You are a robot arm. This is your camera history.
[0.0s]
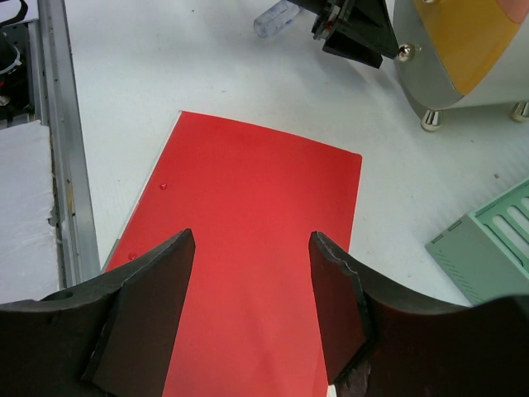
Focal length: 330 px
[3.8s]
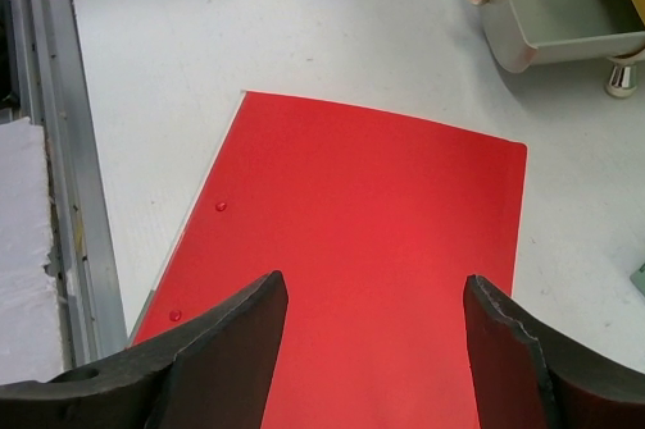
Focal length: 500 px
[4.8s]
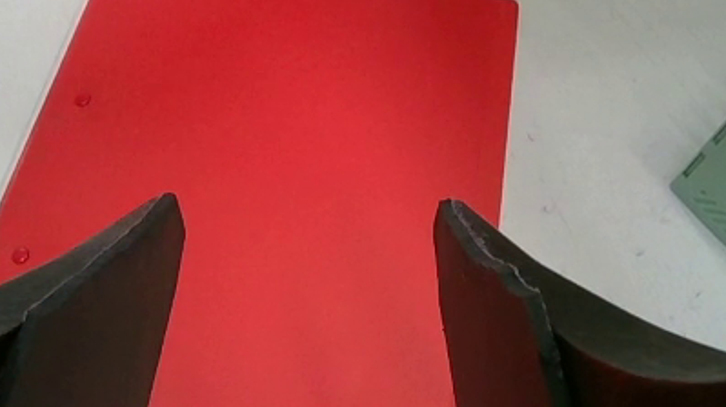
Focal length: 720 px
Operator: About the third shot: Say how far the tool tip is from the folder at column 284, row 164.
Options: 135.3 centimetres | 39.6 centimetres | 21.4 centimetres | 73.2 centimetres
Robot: 21.4 centimetres
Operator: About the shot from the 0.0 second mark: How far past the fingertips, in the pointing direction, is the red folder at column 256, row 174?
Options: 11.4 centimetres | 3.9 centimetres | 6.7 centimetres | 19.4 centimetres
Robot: 19.4 centimetres
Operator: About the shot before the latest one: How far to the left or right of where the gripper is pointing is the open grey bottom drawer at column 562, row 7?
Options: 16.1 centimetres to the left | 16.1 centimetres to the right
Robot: 16.1 centimetres to the right
